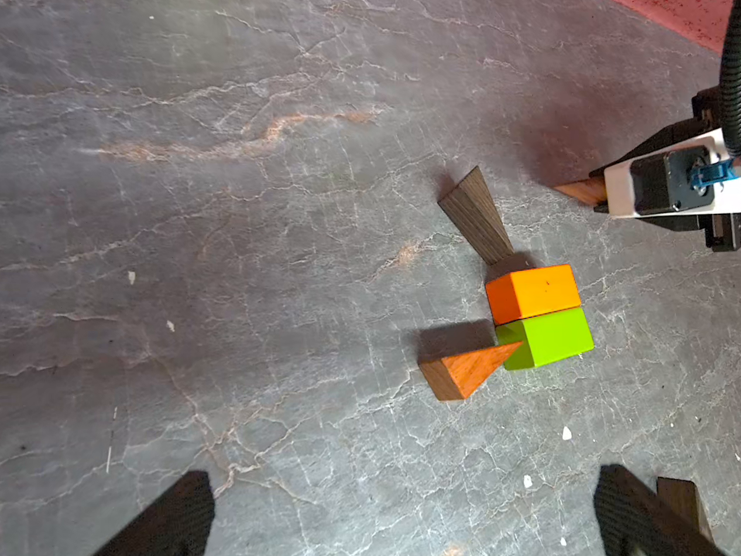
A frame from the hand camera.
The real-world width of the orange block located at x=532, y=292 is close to 0.030 m.
